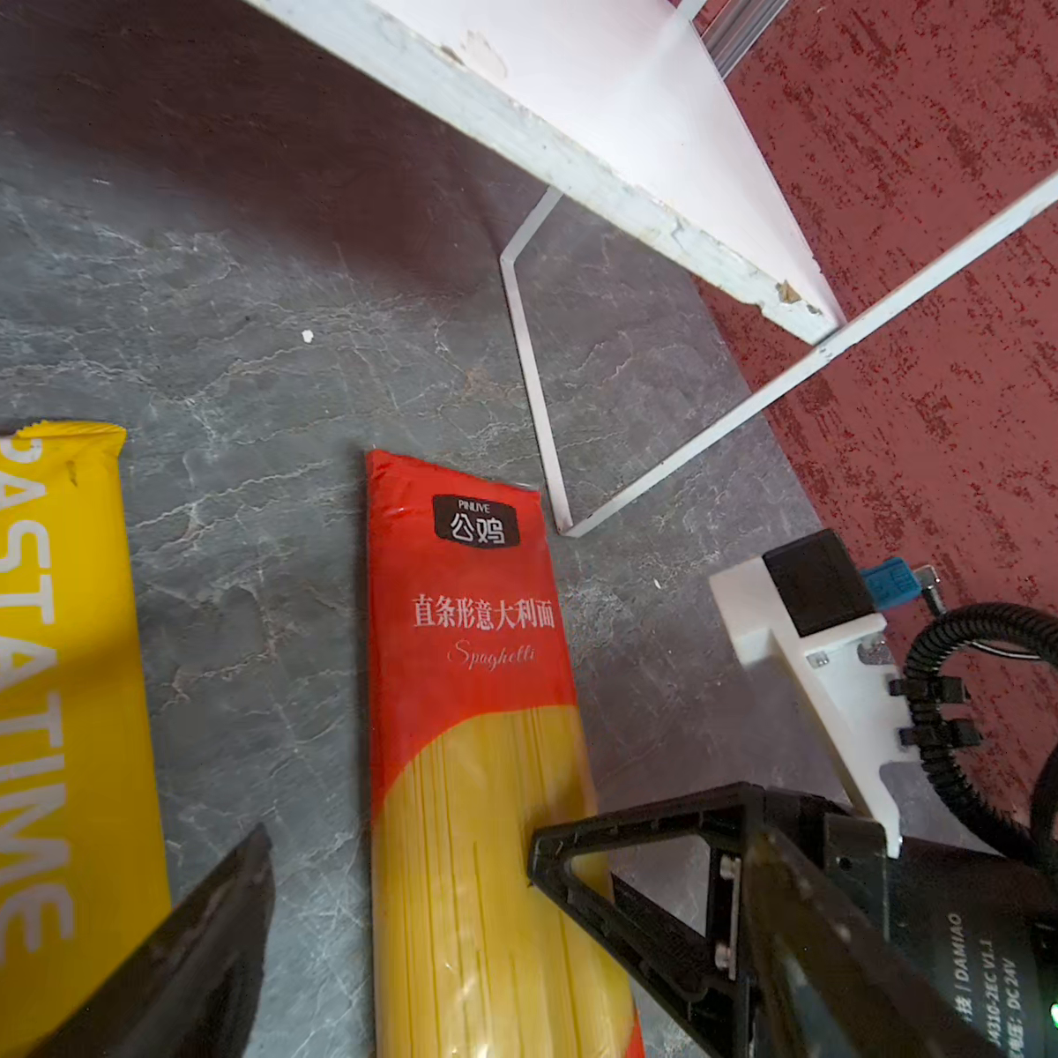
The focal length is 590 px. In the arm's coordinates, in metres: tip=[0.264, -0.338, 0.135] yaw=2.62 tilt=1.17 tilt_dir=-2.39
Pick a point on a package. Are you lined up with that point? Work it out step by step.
Package: at (495, 982)
Going straight down, the gripper lands at: (270, 909)
Offset right in the image ≈ 0.066 m
Offset up in the image ≈ -0.017 m
Image right, in the arm's axes = (cos(yaw), sin(yaw)) = (cos(2.62), sin(2.62)) = (-0.867, 0.498)
Image up, in the arm's axes = (-sin(yaw), cos(yaw)) = (-0.498, -0.867)
Move = offset right * image right + offset up * image up = 0.066 * (-0.867, 0.498) + (-0.017) * (-0.498, -0.867) = (-0.049, 0.048) m
New position = tip + move = (0.264, -0.338) + (-0.049, 0.048) = (0.215, -0.290) m
Length of the move = sqrt((-0.049)^2 + 0.048^2) = 0.069 m
Lined up (within 0.02 m)? 0.069 >= 0.02, so no
